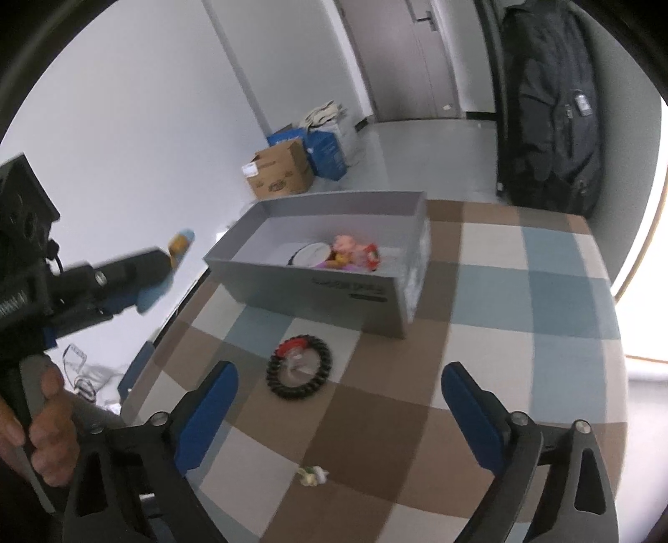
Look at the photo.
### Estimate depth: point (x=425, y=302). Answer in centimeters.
19.0 centimeters

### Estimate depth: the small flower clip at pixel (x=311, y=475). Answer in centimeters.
11.9 centimeters

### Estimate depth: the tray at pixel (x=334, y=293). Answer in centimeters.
16.5 centimeters

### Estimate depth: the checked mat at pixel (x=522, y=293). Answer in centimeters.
16.3 centimeters

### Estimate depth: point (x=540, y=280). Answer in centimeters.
16.3 centimeters

